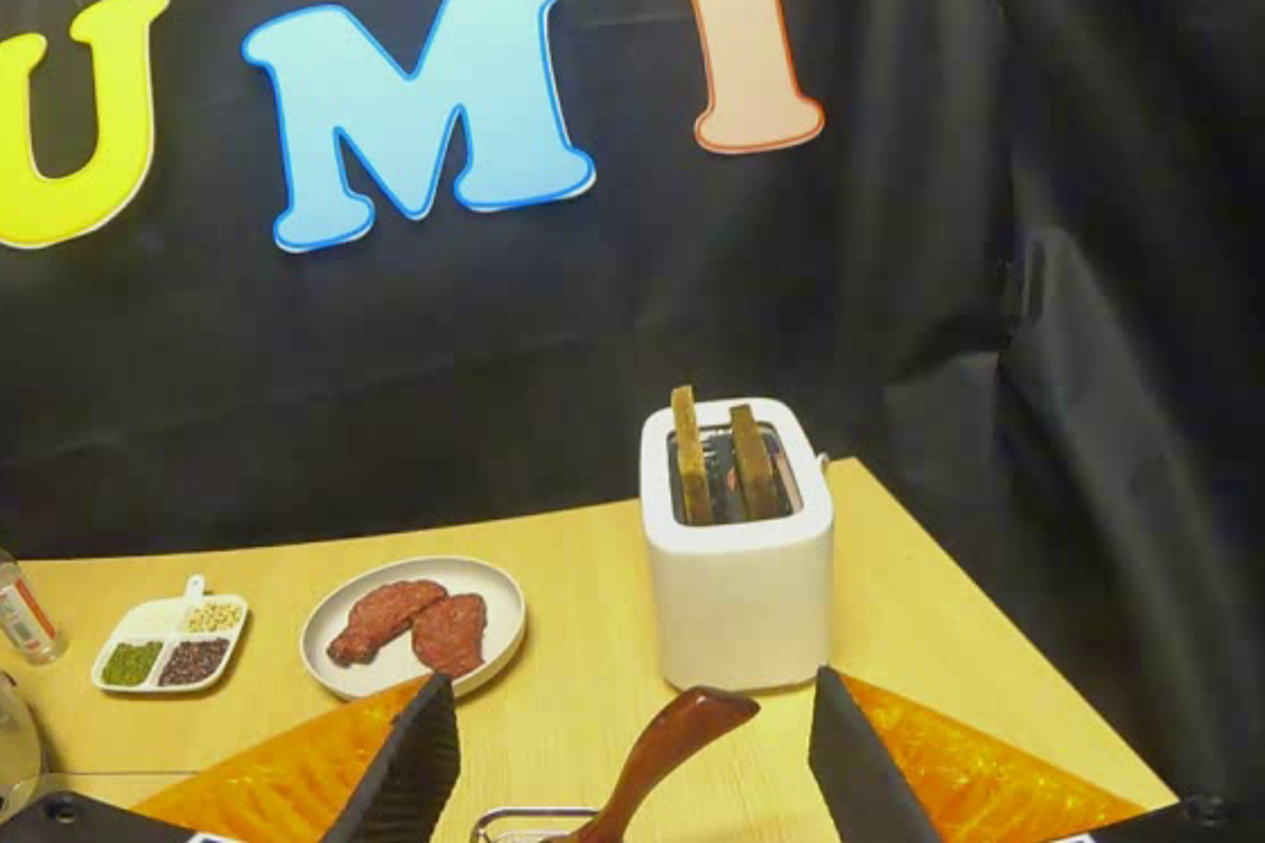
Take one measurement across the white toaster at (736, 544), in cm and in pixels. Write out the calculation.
True size: about 11.5 cm
Edge pixels: (649, 544), (832, 544)
Apparent size = 832 - 649 = 183 px
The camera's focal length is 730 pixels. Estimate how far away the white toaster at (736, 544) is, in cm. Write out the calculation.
Depth = focal length * true size / apparent size = 730 * 11.5 / 183 = 45.9 cm
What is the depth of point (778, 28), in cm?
84.1
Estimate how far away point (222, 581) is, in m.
0.71
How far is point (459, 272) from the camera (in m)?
0.85
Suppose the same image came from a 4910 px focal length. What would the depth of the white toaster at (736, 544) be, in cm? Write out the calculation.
Depth = focal length * true size / apparent size = 4910 * 11.5 / 183 = 308.6 cm
